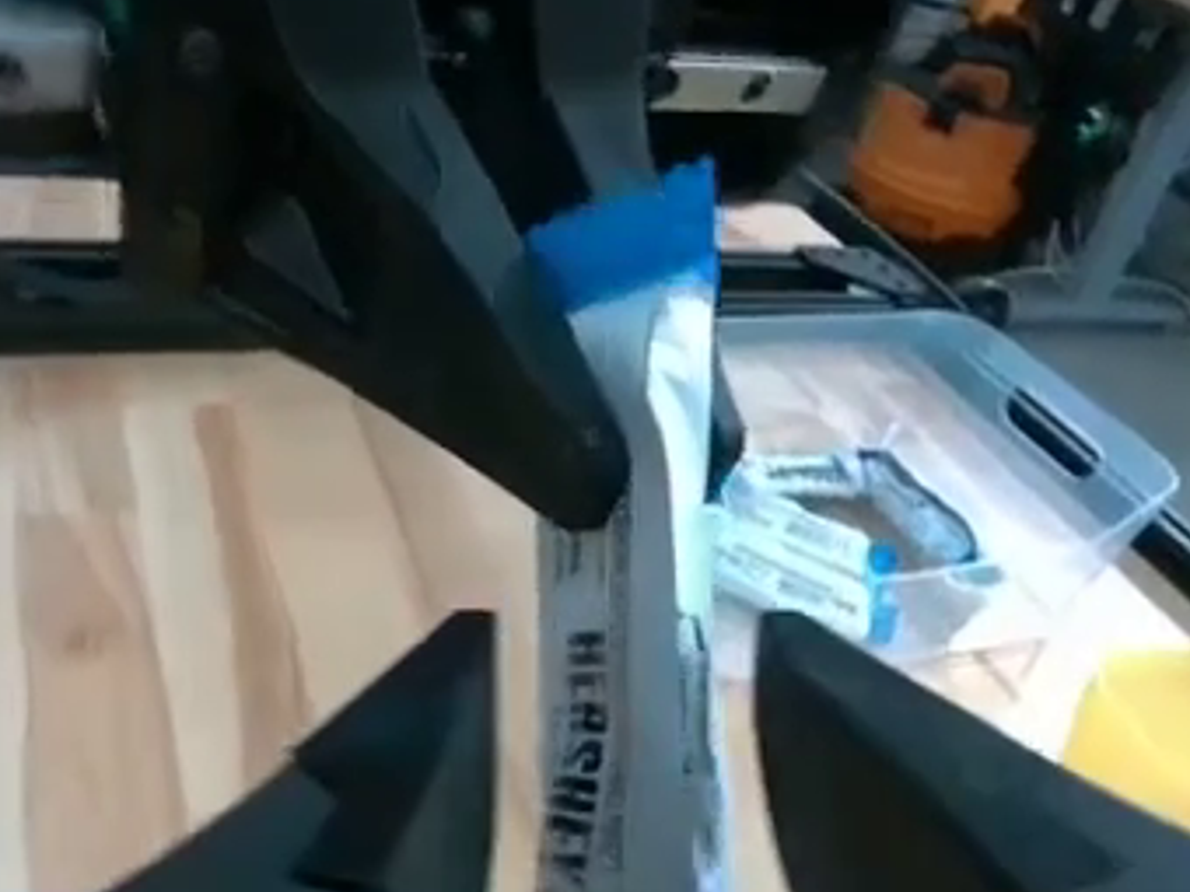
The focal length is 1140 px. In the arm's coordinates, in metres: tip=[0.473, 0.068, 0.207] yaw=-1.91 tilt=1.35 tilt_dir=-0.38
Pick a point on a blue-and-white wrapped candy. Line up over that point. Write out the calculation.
Blue-and-white wrapped candy: pixel (624, 701)
Where the gripper would land: (657, 677)
Error right in the picture ≈ -0.003 m
Error up in the picture ≈ -0.001 m
Picture right, in the arm's axes = (cos(yaw), sin(yaw)) = (cos(-1.91), sin(-1.91)) = (-0.333, -0.943)
Picture up, in the arm's axes = (-sin(yaw), cos(yaw)) = (0.943, -0.333)
Move = error right × picture right + error up × picture up = -0.003 × (-0.333, -0.943) + (-0.001) × (0.943, -0.333) = (0.000, 0.003) m
New position = tip + move = (0.473, 0.068) + (0.000, 0.003) = (0.473, 0.071) m
Distance to move = √(0.000² + 0.003²) = 0.003 m
Lined up to begin with (within 0.02 m)? 0.003 < 0.02, so yes
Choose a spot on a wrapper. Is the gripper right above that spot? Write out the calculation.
Wrapper: pixel (607, 260)
Where the gripper would land: (657, 677)
Error right in the picture ≈ -0.009 m
Error up in the picture ≈ 0.031 m
Picture right, in the arm's axes = (cos(yaw), sin(yaw)) = (cos(-1.91), sin(-1.91)) = (-0.333, -0.943)
Picture up, in the arm's axes = (-sin(yaw), cos(yaw)) = (0.943, -0.333)
Move = error right × picture right + error up × picture up = -0.009 × (-0.333, -0.943) + 0.031 × (0.943, -0.333) = (0.032, -0.002) m
New position = tip + move = (0.473, 0.068) + (0.032, -0.002) = (0.505, 0.066) m
Distance to move = √(0.032² + (-0.002)²) = 0.032 m
Lined up (within 0.02 m)? 0.032 ≥ 0.02, so no
